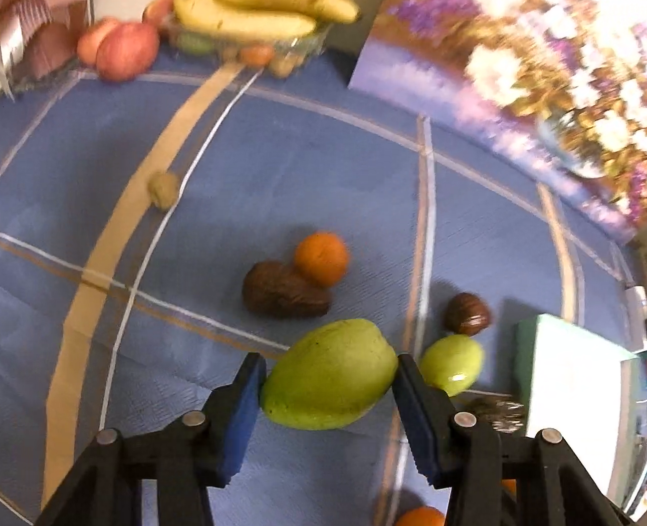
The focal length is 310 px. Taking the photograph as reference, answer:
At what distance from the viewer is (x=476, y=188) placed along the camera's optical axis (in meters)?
0.293

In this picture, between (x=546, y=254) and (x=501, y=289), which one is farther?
(x=546, y=254)

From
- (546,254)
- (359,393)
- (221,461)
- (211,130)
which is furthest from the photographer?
(546,254)

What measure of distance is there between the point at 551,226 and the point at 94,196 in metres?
0.489

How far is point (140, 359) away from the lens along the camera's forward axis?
0.518ft

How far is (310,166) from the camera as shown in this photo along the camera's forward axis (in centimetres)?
24.5

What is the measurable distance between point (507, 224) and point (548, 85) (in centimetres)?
19.0

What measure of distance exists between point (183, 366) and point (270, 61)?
1.002 feet

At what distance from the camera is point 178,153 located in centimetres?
22.0

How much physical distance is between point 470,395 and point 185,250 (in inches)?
9.30

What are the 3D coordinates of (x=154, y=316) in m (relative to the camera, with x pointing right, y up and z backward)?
(-0.107, -0.033, -0.171)

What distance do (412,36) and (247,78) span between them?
18.2 cm

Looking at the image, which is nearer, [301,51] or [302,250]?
[302,250]

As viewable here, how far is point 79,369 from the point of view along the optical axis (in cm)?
14.2

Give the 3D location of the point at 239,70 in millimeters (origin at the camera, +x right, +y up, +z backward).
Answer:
(-93, 217, -284)

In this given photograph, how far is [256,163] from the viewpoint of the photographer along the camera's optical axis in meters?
0.233

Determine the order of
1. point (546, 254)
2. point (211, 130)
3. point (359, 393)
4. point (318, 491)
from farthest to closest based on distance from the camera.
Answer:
point (546, 254), point (211, 130), point (318, 491), point (359, 393)

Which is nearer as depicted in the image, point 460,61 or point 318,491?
point 318,491

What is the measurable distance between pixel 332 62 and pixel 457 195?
233mm

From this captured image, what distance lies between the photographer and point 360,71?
0.962ft

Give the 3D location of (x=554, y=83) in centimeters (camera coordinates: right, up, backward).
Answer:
(27.2, 21.9, -23.8)

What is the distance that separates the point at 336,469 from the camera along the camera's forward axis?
16.1 centimetres

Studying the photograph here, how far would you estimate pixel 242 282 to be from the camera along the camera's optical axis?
19.4cm
